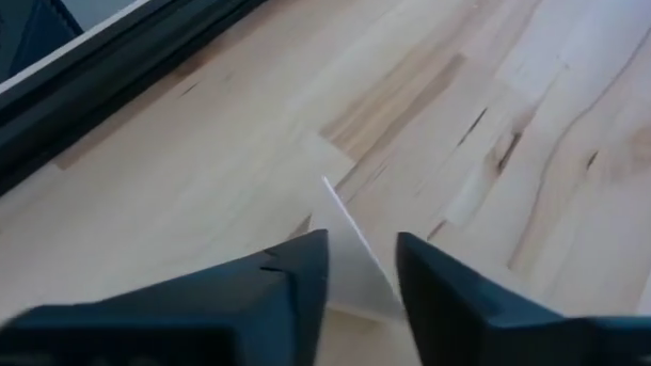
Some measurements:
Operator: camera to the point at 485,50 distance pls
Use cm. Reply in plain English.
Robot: The depth of the point at 485,50 is 18.0 cm.
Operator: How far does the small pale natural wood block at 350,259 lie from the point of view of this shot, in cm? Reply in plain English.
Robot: From where the picture was taken, the small pale natural wood block at 350,259 is about 13.5 cm away.
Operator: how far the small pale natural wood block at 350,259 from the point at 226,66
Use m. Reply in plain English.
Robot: Going straight from the small pale natural wood block at 350,259 to the point at 226,66 covers 0.104 m.
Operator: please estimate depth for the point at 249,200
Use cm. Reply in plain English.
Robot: The point at 249,200 appears at a camera distance of 14.0 cm.
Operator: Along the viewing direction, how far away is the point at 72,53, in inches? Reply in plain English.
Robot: Looking through the camera, the point at 72,53 is about 5.5 in away.
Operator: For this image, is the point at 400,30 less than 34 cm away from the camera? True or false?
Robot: True
